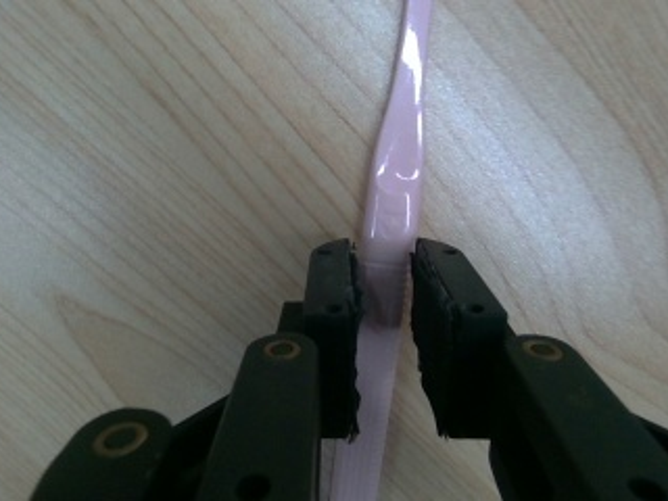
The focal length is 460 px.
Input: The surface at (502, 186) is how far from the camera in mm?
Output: 111mm from the camera.
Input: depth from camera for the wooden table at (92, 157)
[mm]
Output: About 113mm.
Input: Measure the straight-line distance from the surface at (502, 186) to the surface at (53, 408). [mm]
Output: roughly 134mm
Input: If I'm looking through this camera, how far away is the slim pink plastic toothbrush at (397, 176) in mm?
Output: Looks like 110mm.
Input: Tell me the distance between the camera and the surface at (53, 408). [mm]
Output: It's about 127mm away.
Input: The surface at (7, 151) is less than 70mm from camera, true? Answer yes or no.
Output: no
